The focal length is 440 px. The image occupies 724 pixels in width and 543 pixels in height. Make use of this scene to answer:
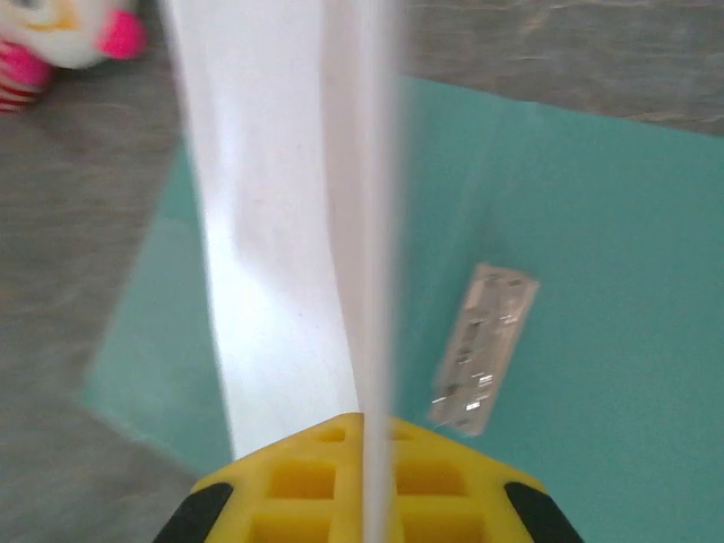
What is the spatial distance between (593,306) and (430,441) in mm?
210

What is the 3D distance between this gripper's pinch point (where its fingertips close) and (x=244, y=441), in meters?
0.24

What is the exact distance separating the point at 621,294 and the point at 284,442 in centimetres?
23.2

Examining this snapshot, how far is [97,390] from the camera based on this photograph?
347 millimetres

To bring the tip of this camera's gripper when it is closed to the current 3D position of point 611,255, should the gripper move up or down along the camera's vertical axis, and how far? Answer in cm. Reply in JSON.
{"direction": "up", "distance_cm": 4.2}

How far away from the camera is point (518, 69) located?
0.919ft

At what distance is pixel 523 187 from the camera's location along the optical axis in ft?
0.88

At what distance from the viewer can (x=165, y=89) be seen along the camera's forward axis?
36.8 centimetres

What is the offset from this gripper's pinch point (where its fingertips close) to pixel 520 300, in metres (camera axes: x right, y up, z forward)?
(0.091, 0.016, 0.167)

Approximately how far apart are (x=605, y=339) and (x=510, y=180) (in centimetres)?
10.7

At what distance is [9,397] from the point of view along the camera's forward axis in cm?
37.8

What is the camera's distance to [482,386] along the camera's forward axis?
0.855ft

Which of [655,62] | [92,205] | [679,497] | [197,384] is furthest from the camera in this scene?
[92,205]

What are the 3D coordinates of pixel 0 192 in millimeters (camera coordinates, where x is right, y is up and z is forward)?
(-347, 71, 415)

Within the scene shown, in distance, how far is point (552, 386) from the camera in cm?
25.0

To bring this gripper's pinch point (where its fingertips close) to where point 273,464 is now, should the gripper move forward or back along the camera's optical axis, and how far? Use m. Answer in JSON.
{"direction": "back", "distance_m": 0.024}

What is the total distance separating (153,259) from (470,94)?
0.872ft

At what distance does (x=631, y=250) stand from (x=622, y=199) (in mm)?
30

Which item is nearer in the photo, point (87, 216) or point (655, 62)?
point (655, 62)

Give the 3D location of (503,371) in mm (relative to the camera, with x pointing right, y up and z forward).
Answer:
(81, -61, 259)

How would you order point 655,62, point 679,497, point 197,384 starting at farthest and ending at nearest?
1. point 197,384
2. point 655,62
3. point 679,497

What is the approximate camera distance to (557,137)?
0.27 meters

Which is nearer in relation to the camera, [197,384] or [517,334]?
[517,334]

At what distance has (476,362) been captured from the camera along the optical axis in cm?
26.3

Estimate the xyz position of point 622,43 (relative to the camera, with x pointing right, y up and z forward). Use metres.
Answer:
(0.154, 0.135, 0.263)

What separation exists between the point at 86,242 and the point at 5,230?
0.10 metres

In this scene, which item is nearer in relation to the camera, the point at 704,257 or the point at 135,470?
the point at 704,257
